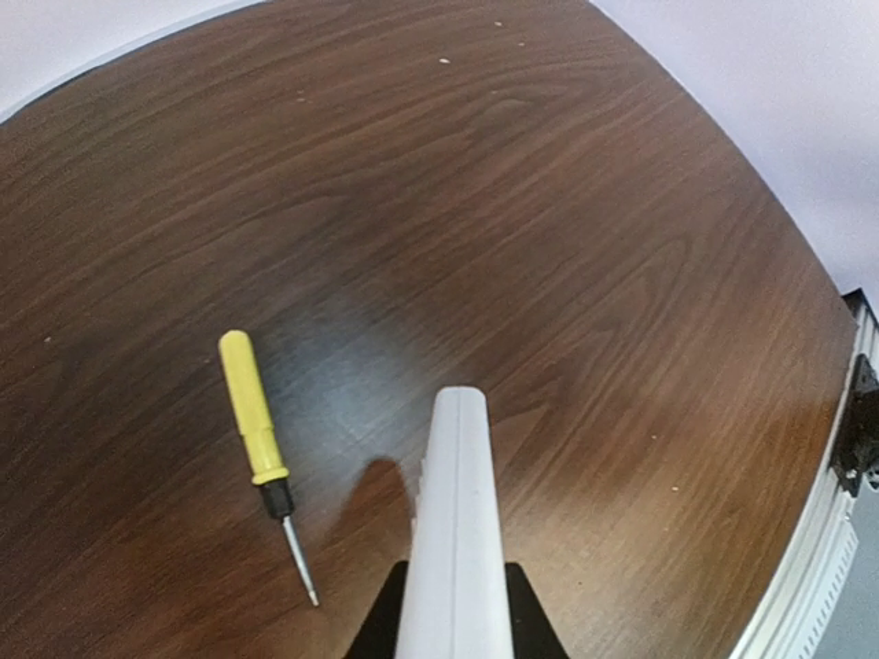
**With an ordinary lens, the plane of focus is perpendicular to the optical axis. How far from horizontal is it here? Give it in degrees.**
26

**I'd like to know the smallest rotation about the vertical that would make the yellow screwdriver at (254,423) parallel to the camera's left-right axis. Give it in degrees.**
70

